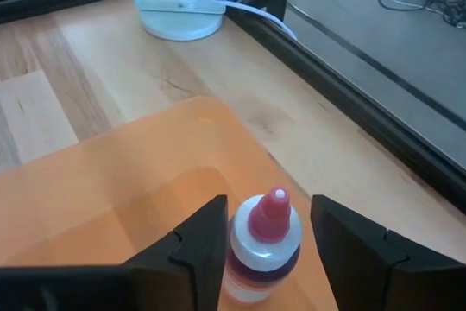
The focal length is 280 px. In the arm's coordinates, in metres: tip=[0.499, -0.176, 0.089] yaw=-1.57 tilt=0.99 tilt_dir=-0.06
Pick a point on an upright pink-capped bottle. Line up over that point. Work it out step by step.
Upright pink-capped bottle: pixel (263, 240)
Spot straight below the gripper: (270, 204)
Error right in the picture ≈ -0.002 m
Error up in the picture ≈ -0.014 m
Picture right, in the arm's axes = (cos(yaw), sin(yaw)) = (cos(-1.57), sin(-1.57)) = (0.001, -1.000)
Picture up, in the arm's axes = (-sin(yaw), cos(yaw)) = (1.000, 0.001)
Move = error right × picture right + error up × picture up = -0.002 × (0.001, -1.000) + (-0.014) × (1.000, 0.001) = (-0.014, 0.002) m
New position = tip + move = (0.499, -0.176) + (-0.014, 0.002) = (0.485, -0.174) m
Distance to move = √((-0.014)² + 0.002²) = 0.014 m
Lined up before moving (within 0.02 m)? 0.014 < 0.02, so yes
